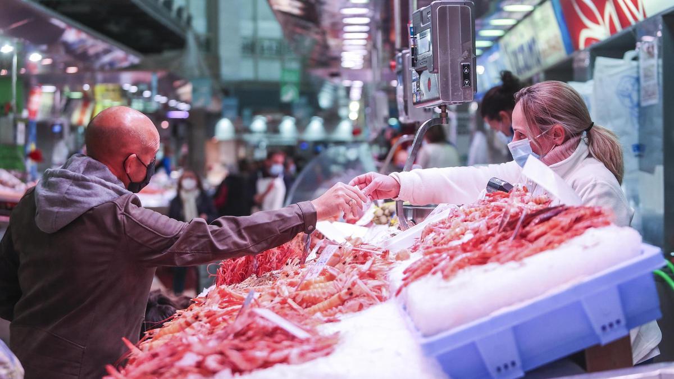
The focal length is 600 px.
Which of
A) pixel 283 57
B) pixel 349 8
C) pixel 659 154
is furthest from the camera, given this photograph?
pixel 283 57

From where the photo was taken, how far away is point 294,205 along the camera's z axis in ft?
6.91

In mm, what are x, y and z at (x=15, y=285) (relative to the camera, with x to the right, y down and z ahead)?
(-1247, 372, 2314)

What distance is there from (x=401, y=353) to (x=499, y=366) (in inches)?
8.8

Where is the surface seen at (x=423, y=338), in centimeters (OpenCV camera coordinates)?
(19, 33, 130)

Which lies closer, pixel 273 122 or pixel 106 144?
pixel 106 144

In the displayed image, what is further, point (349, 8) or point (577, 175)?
point (349, 8)

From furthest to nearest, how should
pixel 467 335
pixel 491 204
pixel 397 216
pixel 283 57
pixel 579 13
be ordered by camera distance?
1. pixel 283 57
2. pixel 579 13
3. pixel 397 216
4. pixel 491 204
5. pixel 467 335

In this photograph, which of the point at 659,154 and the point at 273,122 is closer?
the point at 659,154

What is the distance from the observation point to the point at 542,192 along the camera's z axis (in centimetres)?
214

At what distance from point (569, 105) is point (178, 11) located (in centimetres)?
1920

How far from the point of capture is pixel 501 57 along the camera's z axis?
8.55 metres

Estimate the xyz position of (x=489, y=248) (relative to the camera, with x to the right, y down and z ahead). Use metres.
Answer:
(0.39, 0.15, 1.52)

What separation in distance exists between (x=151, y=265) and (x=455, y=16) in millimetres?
1721

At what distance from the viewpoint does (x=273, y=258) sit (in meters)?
2.48

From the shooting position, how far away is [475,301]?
1.31 meters

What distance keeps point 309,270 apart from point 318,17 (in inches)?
274

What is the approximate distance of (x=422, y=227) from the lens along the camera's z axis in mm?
2227

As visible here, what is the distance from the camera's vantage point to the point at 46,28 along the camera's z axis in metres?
7.74

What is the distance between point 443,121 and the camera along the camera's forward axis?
2.86 meters

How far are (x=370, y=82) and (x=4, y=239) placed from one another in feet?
43.2

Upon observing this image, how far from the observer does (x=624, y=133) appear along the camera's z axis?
4648 millimetres

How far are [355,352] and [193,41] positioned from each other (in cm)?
2084
